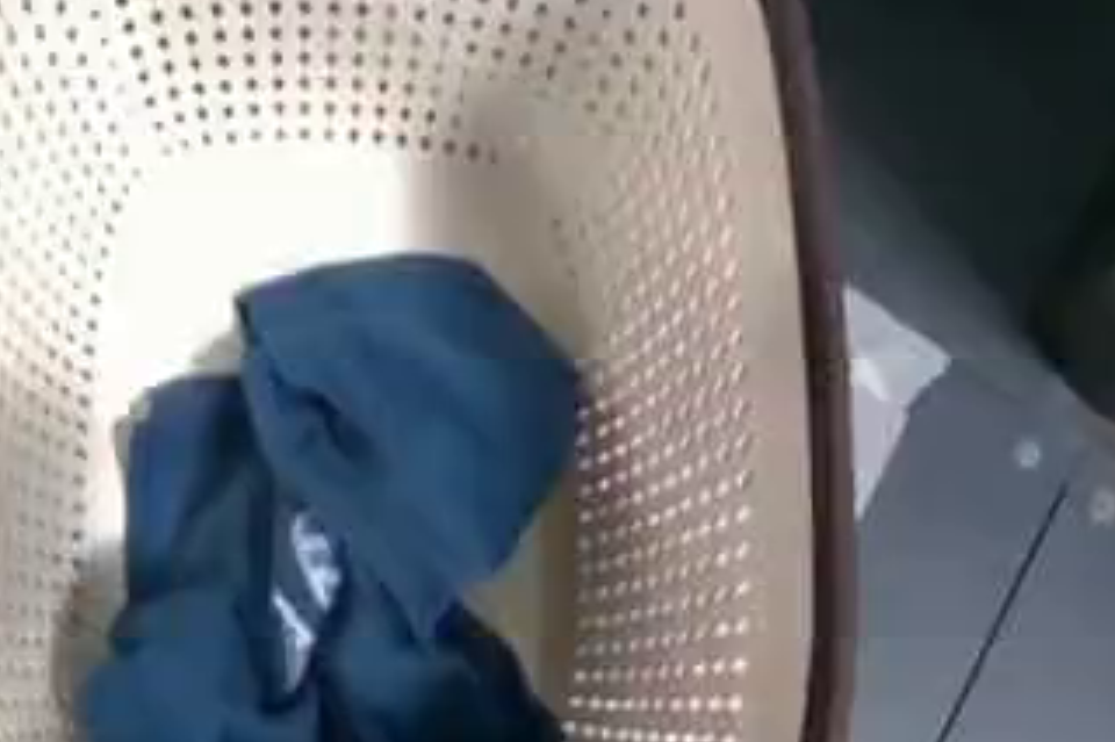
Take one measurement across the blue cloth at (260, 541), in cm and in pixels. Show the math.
Real span ≈ 17.6 cm
Endpoints: (126, 533), (508, 556)
Span in the image = √((508 − 126)² + (556 − 533)²) = 383 px
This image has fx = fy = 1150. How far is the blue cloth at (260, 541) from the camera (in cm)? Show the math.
Depth = focal length × real span ÷ span in the image = 1150 × 17.6 ÷ 383 = 52.8 cm
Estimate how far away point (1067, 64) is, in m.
0.66
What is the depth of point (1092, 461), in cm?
61.3
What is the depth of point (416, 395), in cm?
50.1
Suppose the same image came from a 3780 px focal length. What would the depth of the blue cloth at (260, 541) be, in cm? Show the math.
Depth = focal length × real span ÷ span in the image = 3780 × 17.6 ÷ 383 = 173.7 cm
